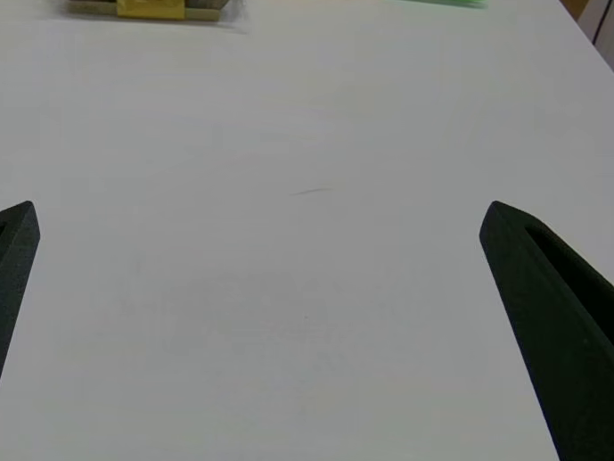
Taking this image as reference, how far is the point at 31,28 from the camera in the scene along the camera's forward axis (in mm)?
383

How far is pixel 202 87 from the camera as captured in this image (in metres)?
0.366

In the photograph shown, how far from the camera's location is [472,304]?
0.277 meters

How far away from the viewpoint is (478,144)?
37.2cm

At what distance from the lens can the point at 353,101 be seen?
38.3 cm

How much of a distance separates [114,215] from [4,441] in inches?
4.73

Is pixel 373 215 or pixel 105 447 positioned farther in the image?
pixel 373 215

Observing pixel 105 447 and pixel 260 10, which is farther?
pixel 260 10

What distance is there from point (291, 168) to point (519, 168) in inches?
5.31

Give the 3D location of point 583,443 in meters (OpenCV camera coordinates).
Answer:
(0.042, 0.033, 0.097)

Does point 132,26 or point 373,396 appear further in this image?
point 132,26

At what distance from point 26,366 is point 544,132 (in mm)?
336

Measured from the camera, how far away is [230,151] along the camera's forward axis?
1.064 feet

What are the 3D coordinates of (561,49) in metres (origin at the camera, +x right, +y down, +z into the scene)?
(0.192, -0.139, 0.487)

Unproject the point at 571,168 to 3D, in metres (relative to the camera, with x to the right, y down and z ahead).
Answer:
(0.152, -0.036, 0.371)

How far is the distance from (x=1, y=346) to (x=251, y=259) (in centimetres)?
17.7

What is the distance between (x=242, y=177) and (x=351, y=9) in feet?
0.778

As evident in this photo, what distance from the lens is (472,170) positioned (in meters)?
0.352

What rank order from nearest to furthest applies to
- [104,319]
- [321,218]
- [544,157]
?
[104,319] < [321,218] < [544,157]

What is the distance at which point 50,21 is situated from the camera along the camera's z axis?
0.394 m

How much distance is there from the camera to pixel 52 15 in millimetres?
401

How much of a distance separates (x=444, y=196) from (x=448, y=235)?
0.030m

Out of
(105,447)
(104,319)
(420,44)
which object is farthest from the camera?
(420,44)
